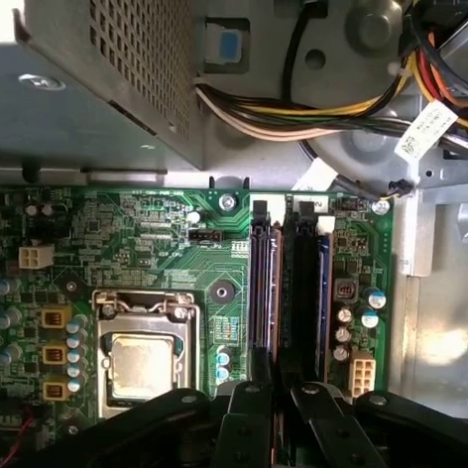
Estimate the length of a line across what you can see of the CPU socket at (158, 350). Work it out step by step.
Physical span ≈ 5.0 cm
Opposite edges: (97, 354), (198, 348)
Span in pixels = √((198 - 97)² + (354 - 348)²) = 101 px
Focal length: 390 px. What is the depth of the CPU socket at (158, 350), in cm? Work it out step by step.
Depth = focal length × physical span / span in pixels = 390 × 5.0 / 101 = 19.3 cm
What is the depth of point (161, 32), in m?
0.108
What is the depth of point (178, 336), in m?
0.189
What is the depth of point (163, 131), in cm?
11.4
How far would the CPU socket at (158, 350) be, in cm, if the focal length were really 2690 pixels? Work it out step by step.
Depth = focal length × physical span / span in pixels = 2690 × 5.0 / 101 = 133.2 cm
